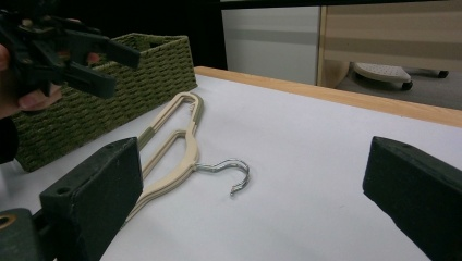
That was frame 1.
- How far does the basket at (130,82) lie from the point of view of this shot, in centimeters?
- 46.5 centimeters
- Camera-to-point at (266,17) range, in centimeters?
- 155.1 centimeters
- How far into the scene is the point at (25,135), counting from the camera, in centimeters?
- 36.4 centimeters
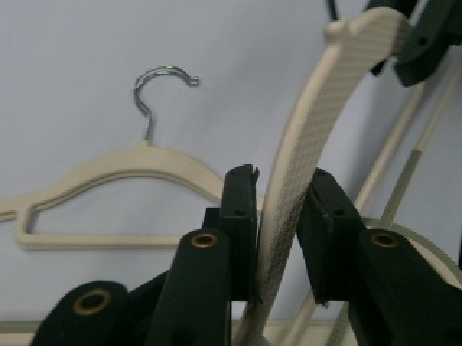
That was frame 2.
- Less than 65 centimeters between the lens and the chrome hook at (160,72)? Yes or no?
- Yes
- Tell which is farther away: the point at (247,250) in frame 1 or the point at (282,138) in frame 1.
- The point at (282,138) in frame 1
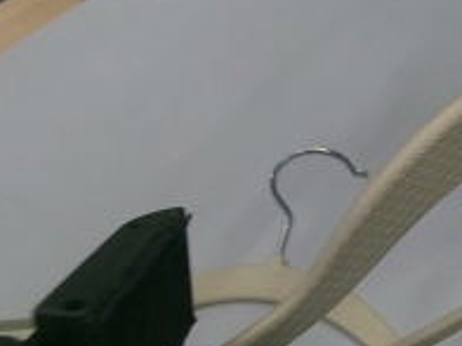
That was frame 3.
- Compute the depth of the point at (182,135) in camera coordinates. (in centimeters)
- 32.1 centimeters
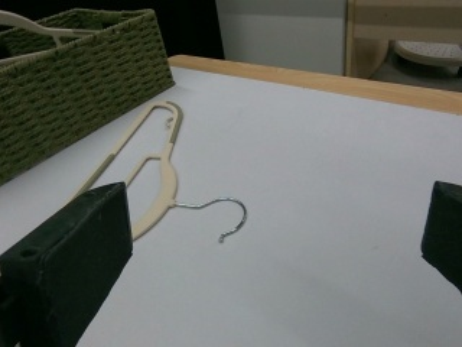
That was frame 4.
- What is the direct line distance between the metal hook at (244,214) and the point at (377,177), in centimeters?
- 13.3 centimeters
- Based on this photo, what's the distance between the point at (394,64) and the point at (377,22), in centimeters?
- 62.0 centimeters
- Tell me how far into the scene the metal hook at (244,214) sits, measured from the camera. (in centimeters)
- 29.2 centimeters
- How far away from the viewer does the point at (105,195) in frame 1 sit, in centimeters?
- 7.0 centimeters
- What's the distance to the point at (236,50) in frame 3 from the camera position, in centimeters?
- 36.9 centimeters
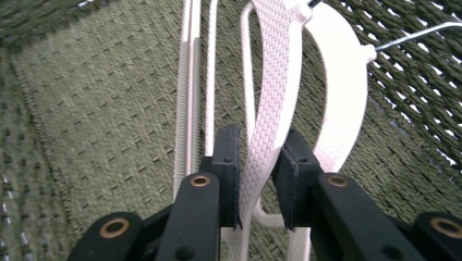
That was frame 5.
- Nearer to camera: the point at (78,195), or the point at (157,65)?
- The point at (78,195)
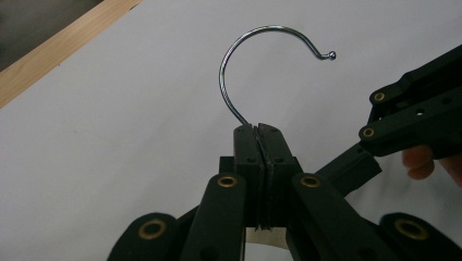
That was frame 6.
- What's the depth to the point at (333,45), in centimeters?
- 25.3 centimeters
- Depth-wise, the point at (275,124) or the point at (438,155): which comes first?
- The point at (438,155)
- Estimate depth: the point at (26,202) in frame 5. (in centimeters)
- 15.7 centimeters
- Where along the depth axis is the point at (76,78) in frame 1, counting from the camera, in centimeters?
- 21.7 centimeters
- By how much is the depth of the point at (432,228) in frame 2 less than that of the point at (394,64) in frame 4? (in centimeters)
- 160.5 centimeters
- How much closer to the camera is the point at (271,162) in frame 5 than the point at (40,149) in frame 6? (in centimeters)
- 13.4 centimeters
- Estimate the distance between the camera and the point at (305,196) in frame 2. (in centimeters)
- 9.2 centimeters
